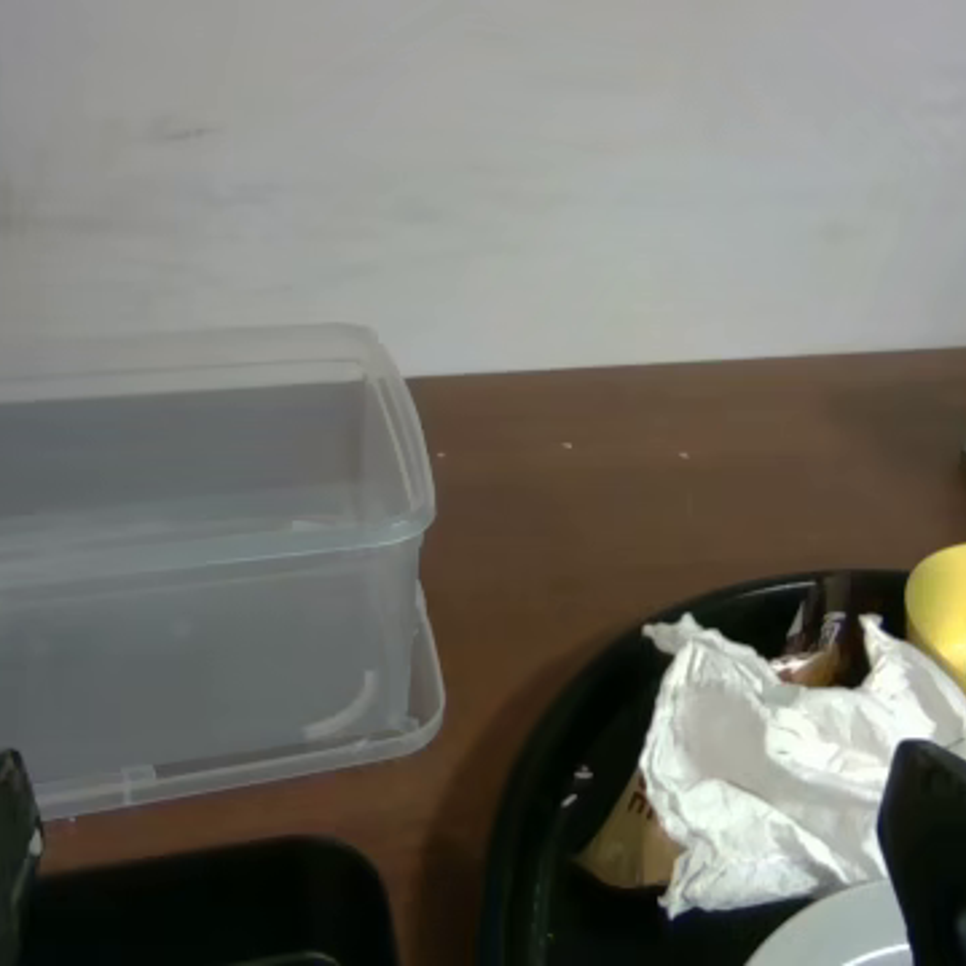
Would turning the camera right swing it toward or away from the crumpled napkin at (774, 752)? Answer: toward
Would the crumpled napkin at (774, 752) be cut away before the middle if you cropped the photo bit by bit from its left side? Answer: no
